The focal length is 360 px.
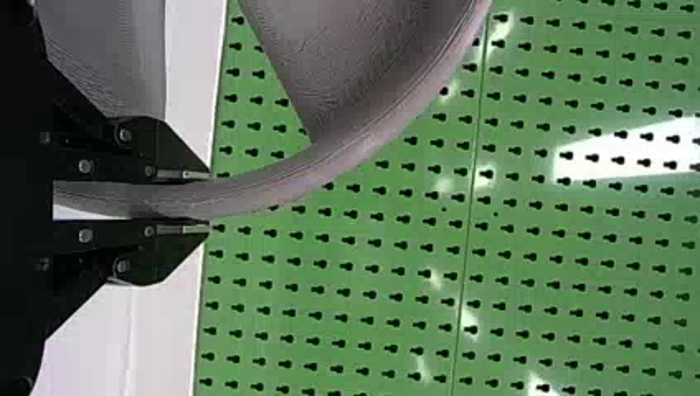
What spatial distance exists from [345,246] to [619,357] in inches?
22.15

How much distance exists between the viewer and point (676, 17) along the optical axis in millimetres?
709

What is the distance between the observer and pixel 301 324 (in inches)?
26.64

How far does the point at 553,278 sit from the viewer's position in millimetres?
676

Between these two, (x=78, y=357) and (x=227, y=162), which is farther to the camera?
(x=227, y=162)

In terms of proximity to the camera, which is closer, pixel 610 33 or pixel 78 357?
pixel 78 357

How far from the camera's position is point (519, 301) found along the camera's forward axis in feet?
2.213

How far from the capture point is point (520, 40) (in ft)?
2.307

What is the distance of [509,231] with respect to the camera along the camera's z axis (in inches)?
27.79

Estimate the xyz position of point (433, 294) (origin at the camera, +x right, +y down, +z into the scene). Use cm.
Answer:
(15.5, 17.7, 67.6)

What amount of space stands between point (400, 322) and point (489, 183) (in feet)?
1.031

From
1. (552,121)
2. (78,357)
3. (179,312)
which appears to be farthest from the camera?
(552,121)

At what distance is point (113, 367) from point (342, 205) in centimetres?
42.1

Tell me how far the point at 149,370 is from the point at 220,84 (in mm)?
514

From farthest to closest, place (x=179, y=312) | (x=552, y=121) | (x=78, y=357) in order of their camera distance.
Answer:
(x=552, y=121)
(x=179, y=312)
(x=78, y=357)

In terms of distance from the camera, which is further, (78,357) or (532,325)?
(532,325)

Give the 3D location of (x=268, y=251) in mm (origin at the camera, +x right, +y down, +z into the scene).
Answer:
(-159, 96, 678)

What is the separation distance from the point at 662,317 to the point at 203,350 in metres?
0.884

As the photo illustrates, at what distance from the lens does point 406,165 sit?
0.688 meters

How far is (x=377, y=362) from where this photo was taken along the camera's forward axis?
67.5cm

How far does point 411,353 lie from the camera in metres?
0.673

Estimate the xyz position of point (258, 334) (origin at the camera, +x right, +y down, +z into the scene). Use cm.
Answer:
(-18.5, 26.3, 70.4)

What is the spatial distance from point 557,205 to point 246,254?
2.043 ft
